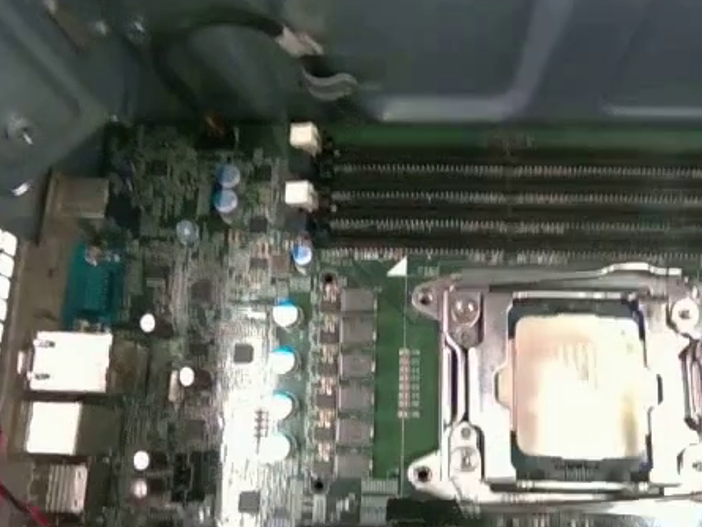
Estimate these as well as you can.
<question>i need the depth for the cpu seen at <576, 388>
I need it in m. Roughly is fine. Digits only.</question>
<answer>0.19</answer>
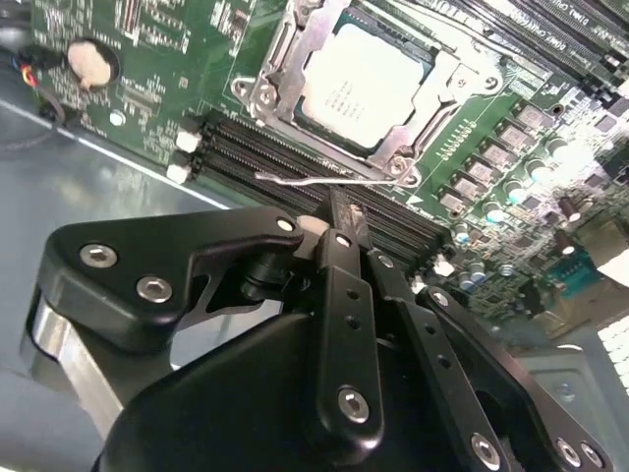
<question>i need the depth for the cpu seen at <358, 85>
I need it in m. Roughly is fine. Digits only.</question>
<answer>0.17</answer>
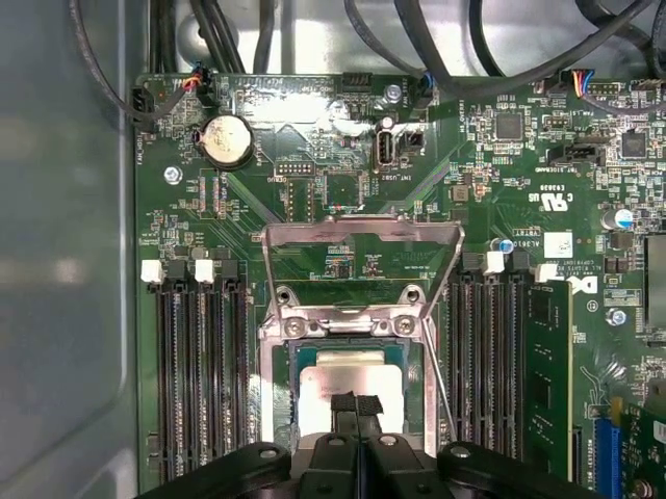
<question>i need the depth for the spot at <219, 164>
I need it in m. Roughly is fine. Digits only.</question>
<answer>0.17</answer>
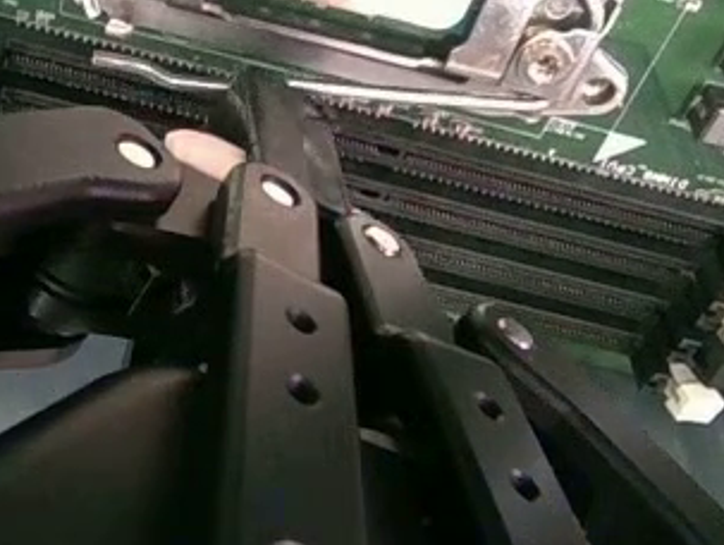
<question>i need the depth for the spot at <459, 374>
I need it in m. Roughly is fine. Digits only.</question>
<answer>0.10</answer>
